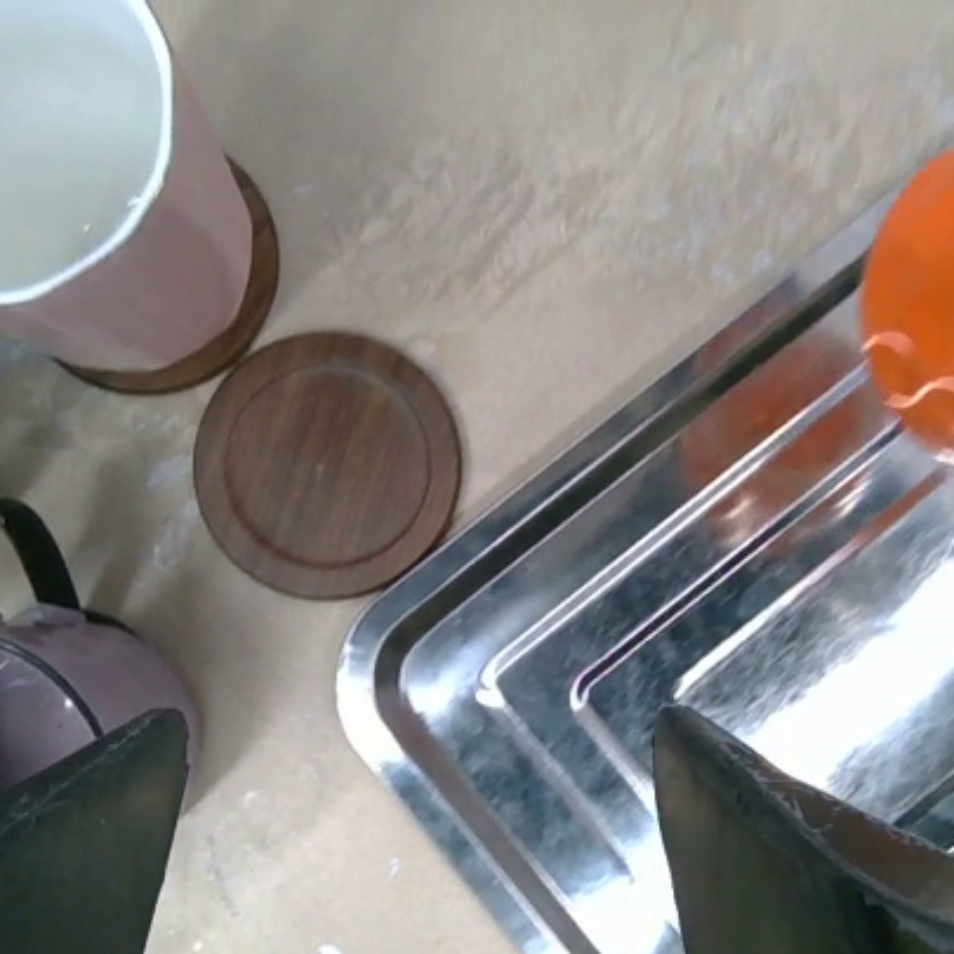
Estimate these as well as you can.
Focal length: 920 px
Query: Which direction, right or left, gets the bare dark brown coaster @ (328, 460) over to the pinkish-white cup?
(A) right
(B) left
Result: B
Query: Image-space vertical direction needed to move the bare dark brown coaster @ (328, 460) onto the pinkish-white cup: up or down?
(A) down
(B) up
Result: B
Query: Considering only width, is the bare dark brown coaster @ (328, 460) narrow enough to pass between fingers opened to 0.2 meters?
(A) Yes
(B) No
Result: A
